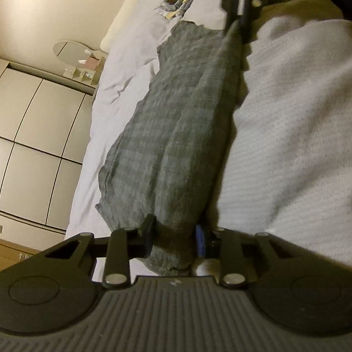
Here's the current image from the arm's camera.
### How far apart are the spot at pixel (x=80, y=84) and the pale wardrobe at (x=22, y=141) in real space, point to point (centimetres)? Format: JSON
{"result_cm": 91.1}

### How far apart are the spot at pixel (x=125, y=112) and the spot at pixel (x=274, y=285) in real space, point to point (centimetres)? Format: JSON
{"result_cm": 54.0}

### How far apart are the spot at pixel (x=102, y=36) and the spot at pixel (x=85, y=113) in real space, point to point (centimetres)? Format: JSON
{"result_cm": 92.7}

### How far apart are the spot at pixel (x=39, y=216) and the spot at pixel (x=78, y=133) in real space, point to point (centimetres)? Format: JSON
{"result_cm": 98.7}

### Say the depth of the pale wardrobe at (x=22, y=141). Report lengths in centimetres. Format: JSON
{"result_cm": 166.7}

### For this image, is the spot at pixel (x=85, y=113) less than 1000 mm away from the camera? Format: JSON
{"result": false}

